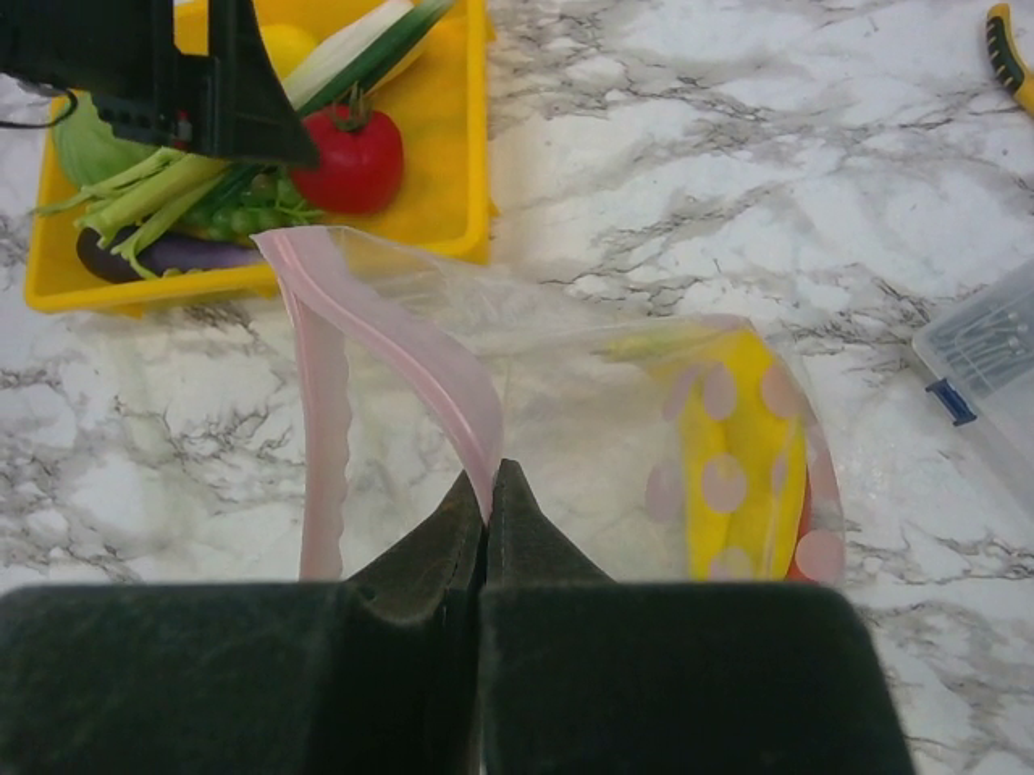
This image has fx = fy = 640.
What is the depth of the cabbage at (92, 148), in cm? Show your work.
True size ≈ 5.9 cm
Edge pixels: (61, 123), (122, 172)
Apparent size = sqrt((122 - 61)^2 + (172 - 123)^2) = 78 px
Distance = focal length * true size / apparent size = 640 * 5.9 / 78 = 48.4 cm
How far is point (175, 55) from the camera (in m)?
0.332
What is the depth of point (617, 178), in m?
0.451
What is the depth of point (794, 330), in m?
0.402
